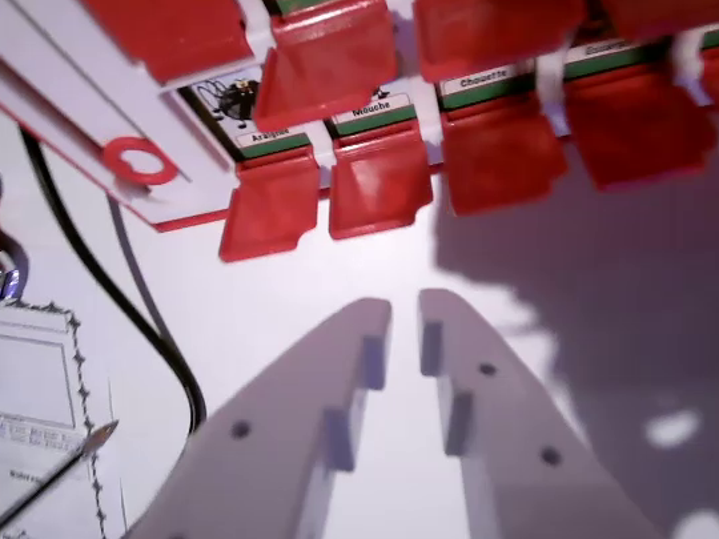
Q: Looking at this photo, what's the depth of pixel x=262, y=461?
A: Estimated at 6.2 cm.
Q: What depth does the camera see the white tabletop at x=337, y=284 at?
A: Maybe 16.6 cm.
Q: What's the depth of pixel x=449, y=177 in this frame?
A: Estimated at 11.5 cm.
